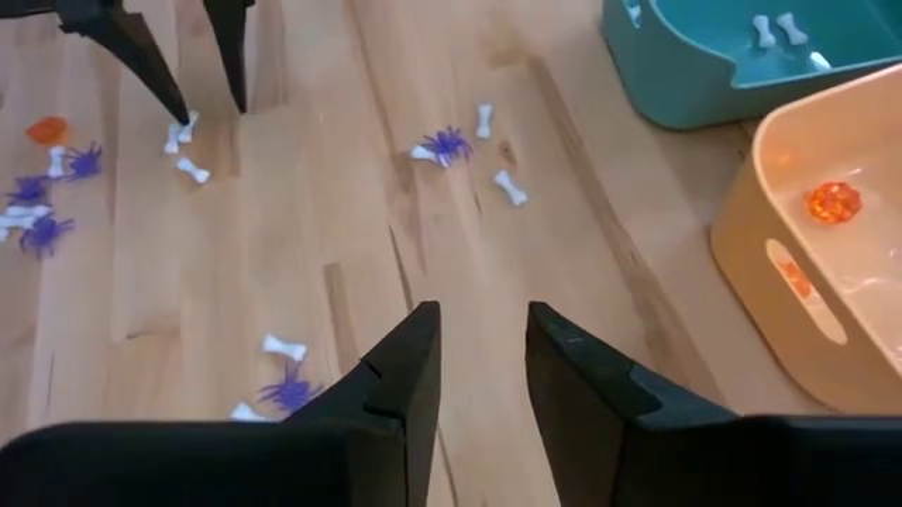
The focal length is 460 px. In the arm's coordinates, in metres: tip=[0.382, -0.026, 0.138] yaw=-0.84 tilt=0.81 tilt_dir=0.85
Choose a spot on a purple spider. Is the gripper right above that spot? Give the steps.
Purple spider: at (38, 238)
Where the gripper would land: (501, 402)
Gap right in the picture ≈ -0.295 m
Gap up in the picture ≈ 0.102 m
Picture right, in the arm's axes = (cos(yaw), sin(yaw)) = (cos(-0.84), sin(-0.84)) = (0.667, -0.745)
Picture up, in the arm's axes = (-sin(yaw), cos(yaw)) = (0.745, 0.667)
Move = gap right × picture right + gap up × picture up = -0.295 × (0.667, -0.745) + 0.102 × (0.745, 0.667) = (-0.121, 0.288) m
Target = tip + move = (0.382, -0.026) + (-0.121, 0.288) = (0.261, 0.262) m
Distance to move = √((-0.121)² + 0.288²) = 0.312 m
Lined up (within 0.02 m)? 0.312 ≥ 0.02, so no
